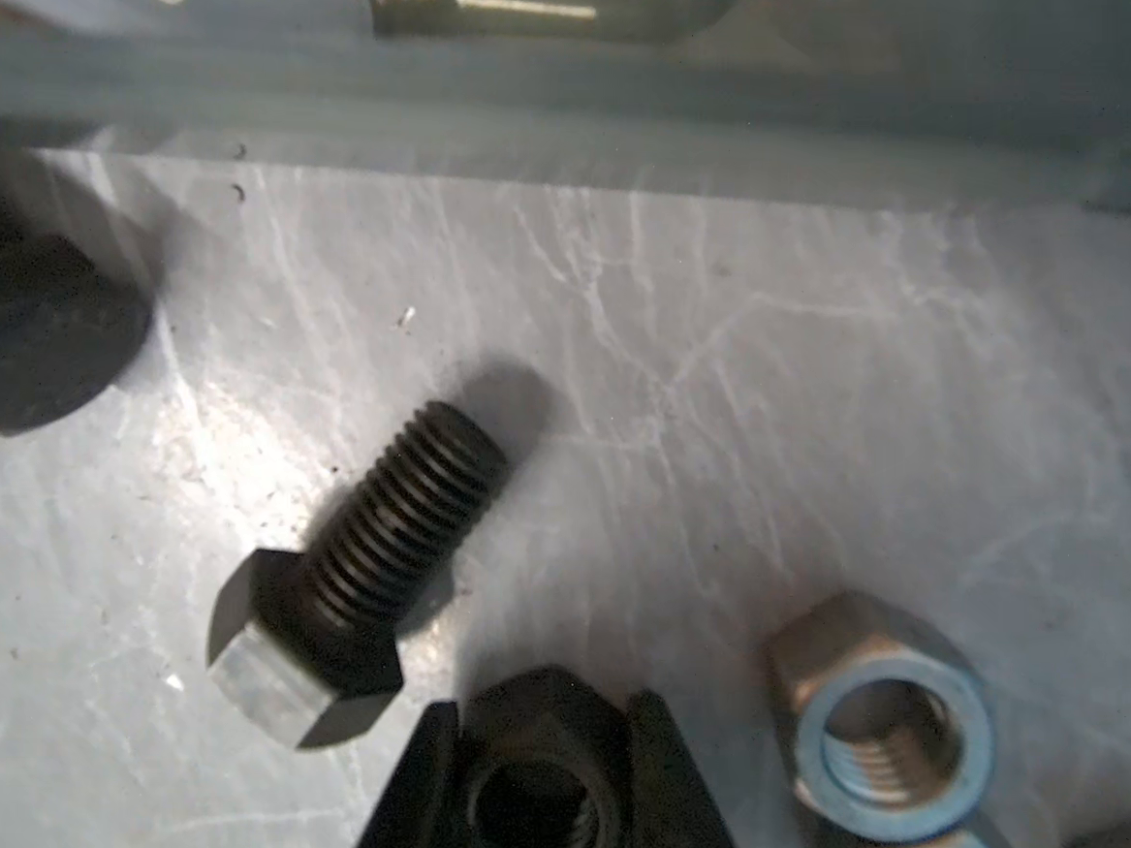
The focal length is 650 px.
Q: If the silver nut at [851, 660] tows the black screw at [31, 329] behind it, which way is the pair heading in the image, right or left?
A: Right.
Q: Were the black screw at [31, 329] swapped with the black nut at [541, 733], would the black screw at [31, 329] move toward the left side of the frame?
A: No.
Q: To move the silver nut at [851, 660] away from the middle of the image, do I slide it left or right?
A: Right.
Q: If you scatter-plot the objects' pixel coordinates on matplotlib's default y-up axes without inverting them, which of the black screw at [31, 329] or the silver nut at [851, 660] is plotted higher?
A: The silver nut.
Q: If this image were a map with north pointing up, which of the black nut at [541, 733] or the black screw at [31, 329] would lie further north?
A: The black screw.
